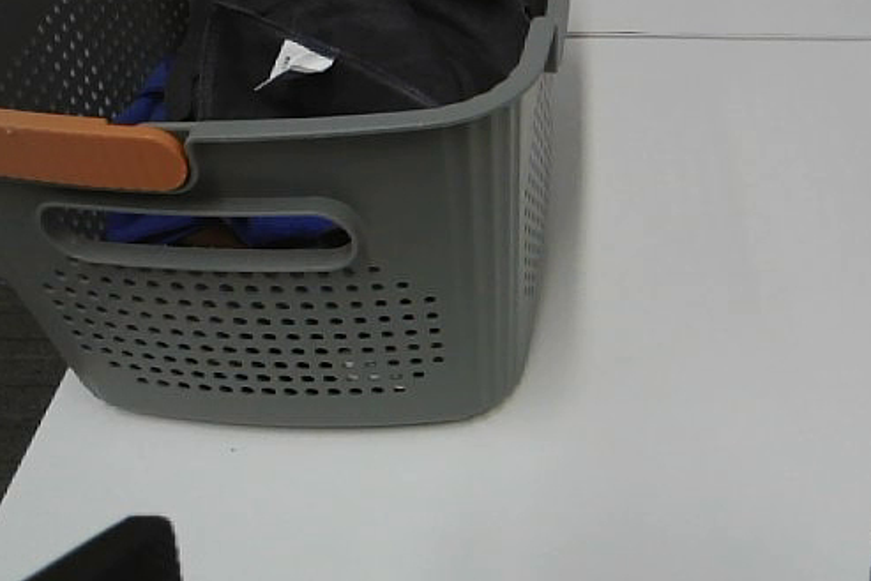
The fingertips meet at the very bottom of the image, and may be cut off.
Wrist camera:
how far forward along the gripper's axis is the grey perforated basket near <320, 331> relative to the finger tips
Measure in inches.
10.2 inches or so.
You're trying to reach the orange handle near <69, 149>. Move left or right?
Hmm, left.
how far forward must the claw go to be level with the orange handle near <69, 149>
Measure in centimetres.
Approximately 20.3 centimetres.
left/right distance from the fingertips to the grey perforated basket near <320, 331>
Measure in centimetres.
Best guess: 8.7 centimetres to the left.
